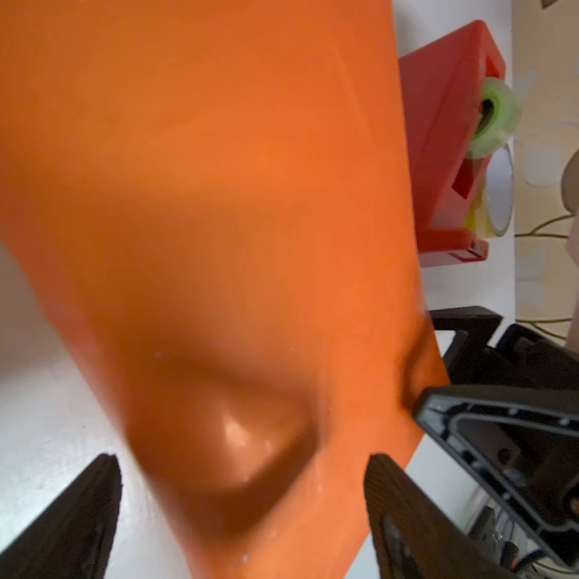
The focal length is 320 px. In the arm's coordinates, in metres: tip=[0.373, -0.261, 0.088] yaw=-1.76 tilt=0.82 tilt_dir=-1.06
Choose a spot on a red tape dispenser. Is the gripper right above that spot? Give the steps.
Red tape dispenser: at (444, 141)
Where the gripper would land: (139, 409)
Error right in the image ≈ 0.188 m
Error up in the image ≈ 0.149 m
Image right, in the arm's axes = (cos(yaw), sin(yaw)) = (cos(-1.76), sin(-1.76)) = (-0.188, -0.982)
Image up, in the arm's axes = (-sin(yaw), cos(yaw)) = (0.982, -0.188)
Move = error right × image right + error up × image up = 0.188 × (-0.188, -0.982) + 0.149 × (0.982, -0.188) = (0.111, -0.213) m
New position = tip + move = (0.373, -0.261) + (0.111, -0.213) = (0.484, -0.474) m
Length of the move = √(0.111² + (-0.213)²) = 0.240 m
Lined up (within 0.02 m)? 0.240 ≥ 0.02, so no
